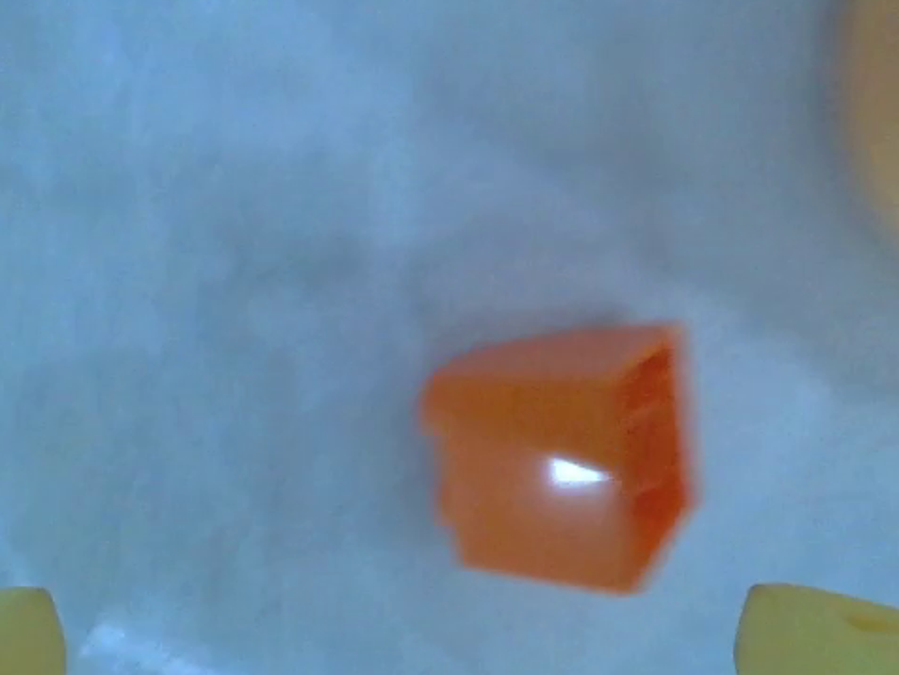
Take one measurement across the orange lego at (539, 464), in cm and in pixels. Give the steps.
True span ≈ 3.8 cm
Edges: (441, 471), (687, 454)
Apparent span = √((687 − 441)² + (471 − 454)²) = 247 px
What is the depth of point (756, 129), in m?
0.125
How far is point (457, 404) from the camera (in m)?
0.110
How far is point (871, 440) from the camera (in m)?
0.139
